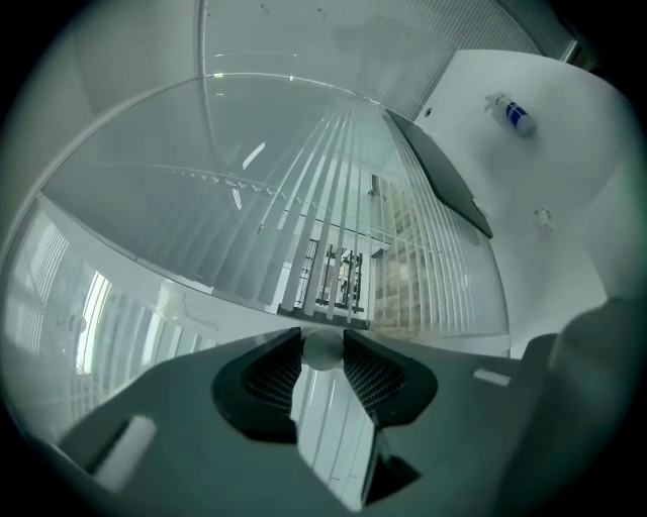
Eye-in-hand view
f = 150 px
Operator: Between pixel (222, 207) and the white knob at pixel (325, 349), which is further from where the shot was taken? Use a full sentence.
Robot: Depth comparison of the white knob at pixel (325, 349) and pixel (222, 207): the farther is pixel (222, 207).
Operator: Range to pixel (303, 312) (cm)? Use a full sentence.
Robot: In camera coordinates, pixel (303, 312) has a depth of 14.3 cm.
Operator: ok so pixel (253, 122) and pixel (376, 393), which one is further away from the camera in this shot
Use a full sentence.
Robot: Comparing pixel (253, 122) with pixel (376, 393), the object at greater depth is pixel (253, 122).
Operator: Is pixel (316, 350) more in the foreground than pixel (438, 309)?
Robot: Yes.
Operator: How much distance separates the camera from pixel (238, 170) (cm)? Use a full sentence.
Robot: Pixel (238, 170) lies at roughly 20.1 cm from the camera.
